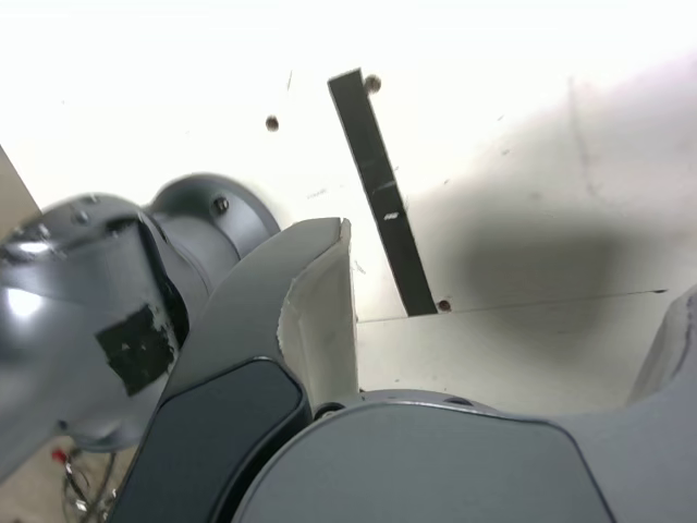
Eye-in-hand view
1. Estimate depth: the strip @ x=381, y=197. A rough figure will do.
Approximately 24 centimeters.
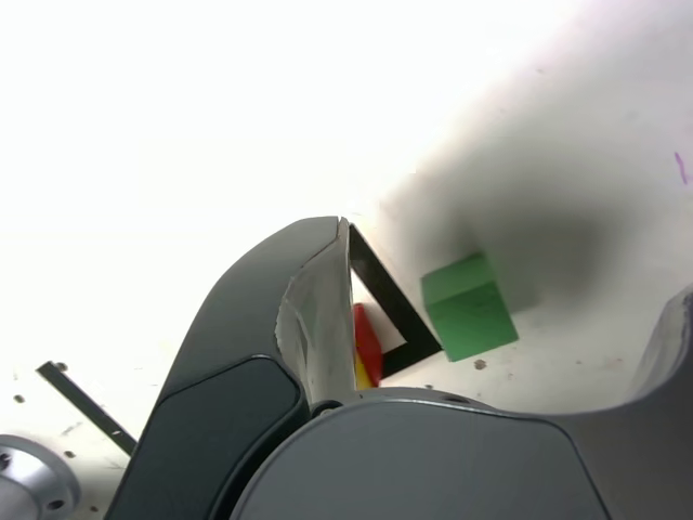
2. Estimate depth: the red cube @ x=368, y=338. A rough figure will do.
Approximately 27 centimeters.
